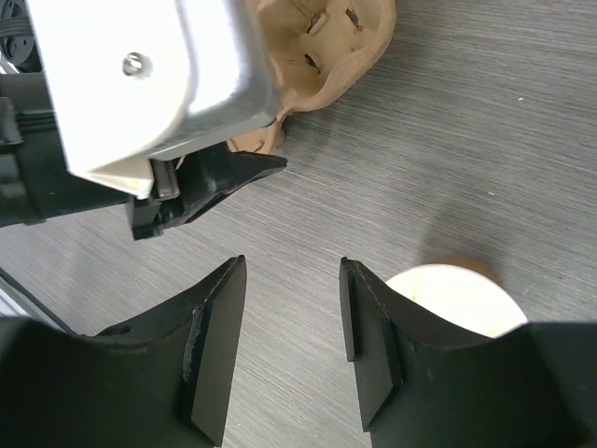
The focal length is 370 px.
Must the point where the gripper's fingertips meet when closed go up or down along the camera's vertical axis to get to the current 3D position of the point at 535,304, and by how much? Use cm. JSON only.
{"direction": "down", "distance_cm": 3.7}

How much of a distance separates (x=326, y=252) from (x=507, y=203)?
0.473 ft

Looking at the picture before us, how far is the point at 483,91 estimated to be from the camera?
24.9cm

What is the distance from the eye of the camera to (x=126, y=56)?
7.7cm

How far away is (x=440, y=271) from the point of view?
0.19m

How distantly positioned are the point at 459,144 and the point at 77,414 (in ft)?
0.89

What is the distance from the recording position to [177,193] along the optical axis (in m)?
0.14

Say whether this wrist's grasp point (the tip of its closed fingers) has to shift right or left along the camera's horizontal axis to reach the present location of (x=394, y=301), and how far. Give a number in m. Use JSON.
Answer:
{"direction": "right", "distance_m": 0.028}

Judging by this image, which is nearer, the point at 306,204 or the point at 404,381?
the point at 404,381

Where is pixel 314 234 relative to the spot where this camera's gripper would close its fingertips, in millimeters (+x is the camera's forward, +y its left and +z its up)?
(173, -16, 8)

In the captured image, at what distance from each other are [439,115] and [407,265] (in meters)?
0.12

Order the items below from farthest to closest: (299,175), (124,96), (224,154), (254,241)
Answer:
1. (254,241)
2. (299,175)
3. (224,154)
4. (124,96)

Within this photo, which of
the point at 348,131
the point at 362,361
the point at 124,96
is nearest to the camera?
the point at 124,96

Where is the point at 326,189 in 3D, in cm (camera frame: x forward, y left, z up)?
(31.3, -2.2, 3.0)

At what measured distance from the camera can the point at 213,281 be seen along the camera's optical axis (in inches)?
4.42

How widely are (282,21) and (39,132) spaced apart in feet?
0.71

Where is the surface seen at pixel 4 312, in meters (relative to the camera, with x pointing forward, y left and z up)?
(0.615, 0.503, -0.151)

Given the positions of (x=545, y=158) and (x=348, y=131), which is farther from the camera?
(x=348, y=131)

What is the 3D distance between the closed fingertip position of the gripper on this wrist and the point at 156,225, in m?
0.09

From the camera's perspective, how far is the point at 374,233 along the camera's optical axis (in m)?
0.30

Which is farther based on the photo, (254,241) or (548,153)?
(254,241)

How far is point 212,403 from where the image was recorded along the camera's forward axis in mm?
96

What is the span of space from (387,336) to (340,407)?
0.946ft

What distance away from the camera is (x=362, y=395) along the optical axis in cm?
10.6

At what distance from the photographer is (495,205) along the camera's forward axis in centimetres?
25.3

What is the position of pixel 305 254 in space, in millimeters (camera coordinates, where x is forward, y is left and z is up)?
(329, -5, -28)

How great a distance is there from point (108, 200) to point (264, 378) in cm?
27.5
